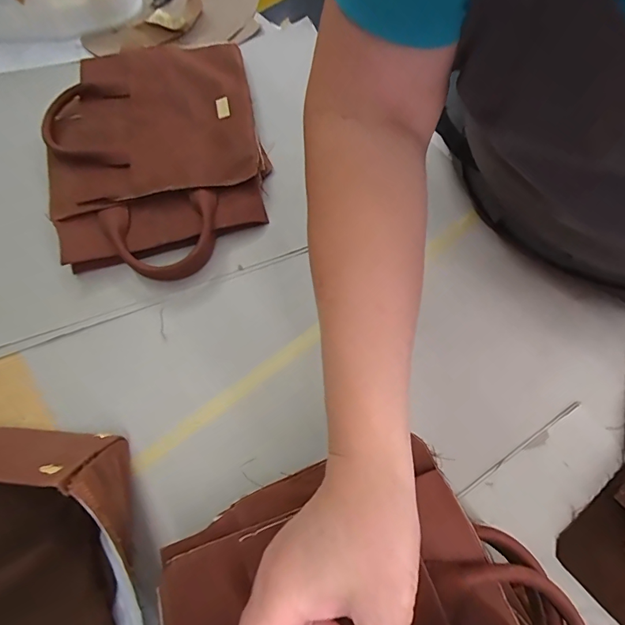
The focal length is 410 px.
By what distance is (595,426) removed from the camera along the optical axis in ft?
1.291

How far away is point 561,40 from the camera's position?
0.180 m

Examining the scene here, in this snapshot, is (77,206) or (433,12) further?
(77,206)

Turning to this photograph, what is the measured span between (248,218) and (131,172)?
152mm

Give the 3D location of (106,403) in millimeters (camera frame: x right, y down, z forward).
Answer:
(-224, 99, 443)

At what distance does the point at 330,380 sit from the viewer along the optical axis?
235 millimetres

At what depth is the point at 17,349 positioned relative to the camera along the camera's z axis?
451mm

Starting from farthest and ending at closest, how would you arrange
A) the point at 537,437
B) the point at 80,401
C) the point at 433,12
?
the point at 80,401 → the point at 537,437 → the point at 433,12

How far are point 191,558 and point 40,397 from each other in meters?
0.263

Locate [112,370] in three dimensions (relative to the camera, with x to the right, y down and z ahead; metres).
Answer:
(-0.221, 0.064, 0.450)

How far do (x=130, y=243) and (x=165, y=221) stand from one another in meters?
0.046

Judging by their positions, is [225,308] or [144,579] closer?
[144,579]

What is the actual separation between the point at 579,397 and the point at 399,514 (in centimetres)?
30.3

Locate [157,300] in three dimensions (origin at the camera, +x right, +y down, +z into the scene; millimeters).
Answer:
(-177, -14, 467)

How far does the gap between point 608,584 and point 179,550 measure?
14.19 inches

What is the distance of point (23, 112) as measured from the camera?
0.604m

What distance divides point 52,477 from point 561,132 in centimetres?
39.8

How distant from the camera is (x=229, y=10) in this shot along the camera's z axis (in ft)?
1.995

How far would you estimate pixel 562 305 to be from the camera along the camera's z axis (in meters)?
0.442

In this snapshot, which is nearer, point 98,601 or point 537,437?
point 98,601

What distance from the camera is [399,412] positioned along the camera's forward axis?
21.7cm

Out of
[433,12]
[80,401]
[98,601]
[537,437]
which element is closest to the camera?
[433,12]

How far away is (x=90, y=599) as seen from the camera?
1.110 feet
